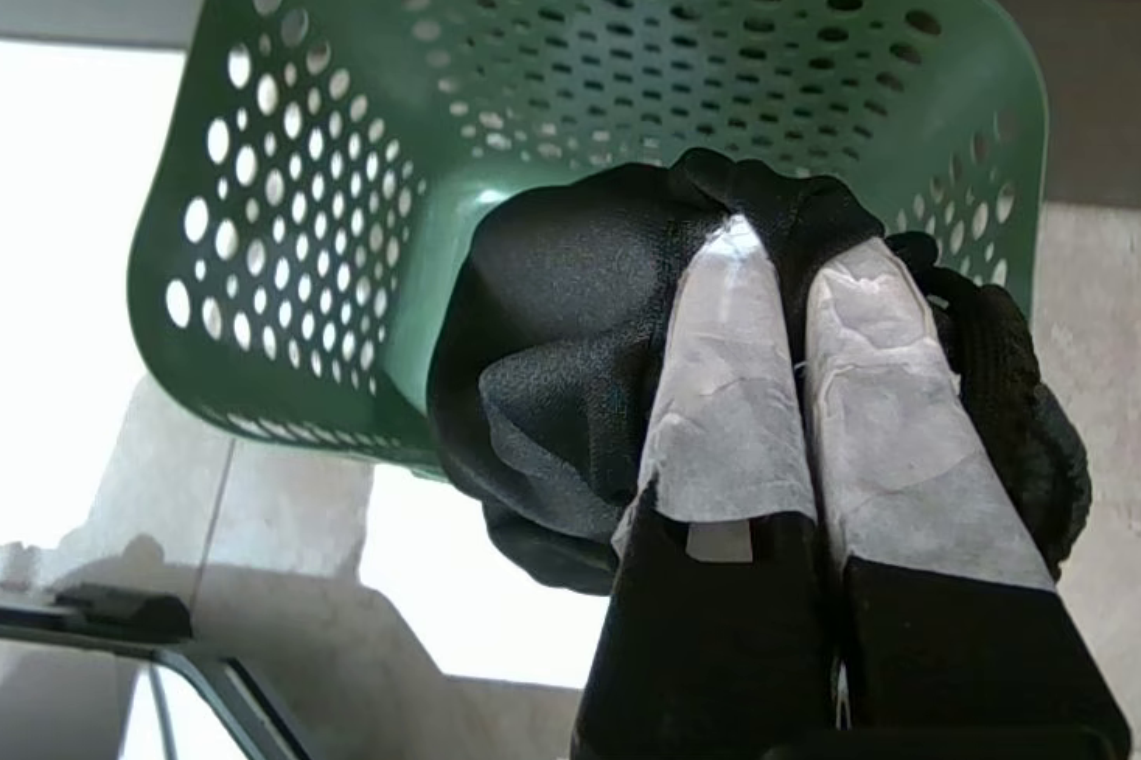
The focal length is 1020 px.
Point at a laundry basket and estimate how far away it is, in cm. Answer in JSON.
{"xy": [454, 52], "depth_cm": 60.2}
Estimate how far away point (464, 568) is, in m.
0.678
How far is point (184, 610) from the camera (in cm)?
63.1
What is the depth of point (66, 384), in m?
0.699
